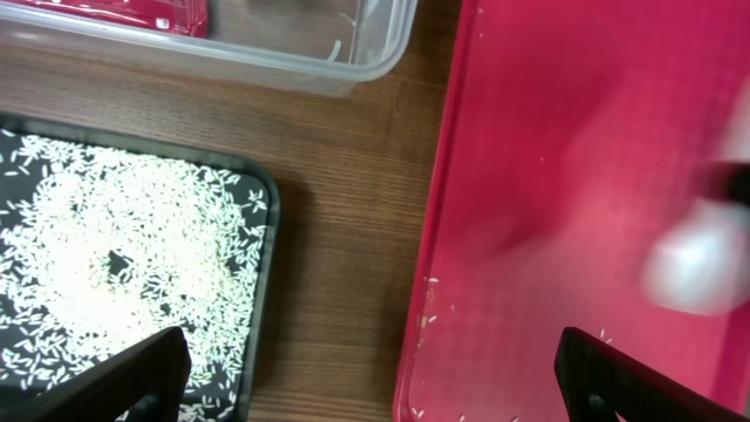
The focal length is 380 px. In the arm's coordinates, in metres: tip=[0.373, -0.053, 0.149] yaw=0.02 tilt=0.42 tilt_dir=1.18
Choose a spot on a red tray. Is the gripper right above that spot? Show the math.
Red tray: at (594, 81)
Going straight down, the gripper lands at: (331, 245)
Gap right in the picture ≈ 0.189 m
Gap up in the picture ≈ 0.118 m
Picture right, in the arm's axes = (cos(yaw), sin(yaw)) = (cos(0.02), sin(0.02)) = (1.000, 0.020)
Picture up, in the arm's axes = (-sin(yaw), cos(yaw)) = (-0.020, 1.000)
Move = gap right × picture right + gap up × picture up = 0.189 × (1.000, 0.020) + 0.118 × (-0.020, 1.000) = (0.187, 0.122) m
Goal = tip + move = (0.373, -0.053) + (0.187, 0.122) = (0.560, 0.069) m
Distance to move = √(0.187² + 0.122²) = 0.223 m
Lined up (within 0.02 m)? 0.223 ≥ 0.02, so no
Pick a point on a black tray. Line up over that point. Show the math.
Black tray: at (21, 124)
Going straight down, the gripper lands at: (331, 245)
Gap right in the picture ≈ -0.173 m
Gap up in the picture ≈ 0.071 m
Picture right, in the arm's axes = (cos(yaw), sin(yaw)) = (cos(0.02), sin(0.02)) = (1.000, 0.020)
Picture up, in the arm's axes = (-sin(yaw), cos(yaw)) = (-0.020, 1.000)
Move = gap right × picture right + gap up × picture up = -0.173 × (1.000, 0.020) + 0.071 × (-0.020, 1.000) = (-0.174, 0.068) m
Goal = tip + move = (0.373, -0.053) + (-0.174, 0.068) = (0.199, 0.015) m
Distance to move = √((-0.174)² + 0.068²) = 0.187 m
Already lined up (within 0.02 m)? 0.187 ≥ 0.02, so no
